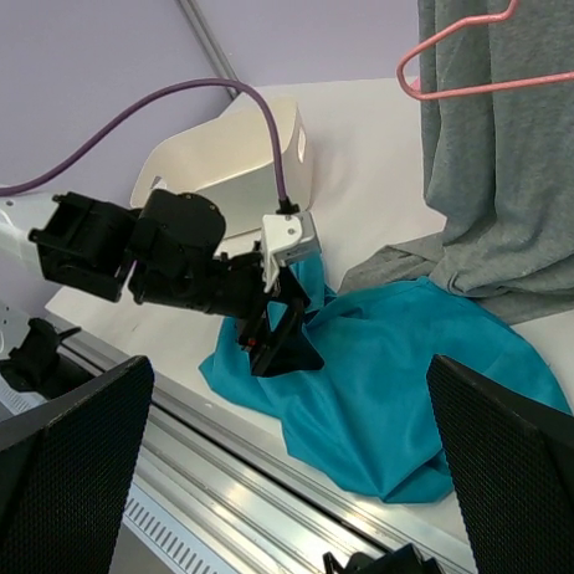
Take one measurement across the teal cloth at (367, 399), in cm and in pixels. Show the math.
Real size: about 24.1 cm
Edges: (313, 465), (455, 296)
Size in pixels = sqrt((455 - 313)^2 + (465 - 296)^2) = 221 px
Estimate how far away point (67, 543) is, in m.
0.096
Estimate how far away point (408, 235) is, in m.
0.662
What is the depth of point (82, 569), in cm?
10.2
